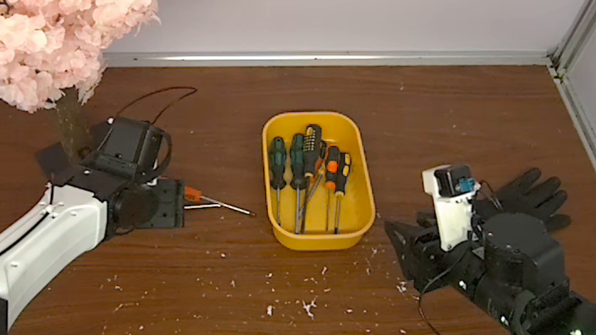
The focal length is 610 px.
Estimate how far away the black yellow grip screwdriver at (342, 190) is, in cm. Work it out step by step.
Real span ≈ 13.9 cm
Endpoints: (339, 232), (345, 149)
Apparent span = √((345 − 339)² + (232 − 149)²) = 83 px
Distance from the camera = focal length × real span / apparent span = 610 × 13.9 / 83 = 102.2 cm
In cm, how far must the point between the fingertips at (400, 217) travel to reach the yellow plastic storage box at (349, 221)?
21.5
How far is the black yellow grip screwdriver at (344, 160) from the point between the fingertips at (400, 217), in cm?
26.2
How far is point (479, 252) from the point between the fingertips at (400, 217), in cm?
12.9
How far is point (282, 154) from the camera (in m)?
1.05
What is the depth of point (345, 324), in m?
0.89
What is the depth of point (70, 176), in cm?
66.1
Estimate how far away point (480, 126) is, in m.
1.13
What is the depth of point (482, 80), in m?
1.21
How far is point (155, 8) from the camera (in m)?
0.73
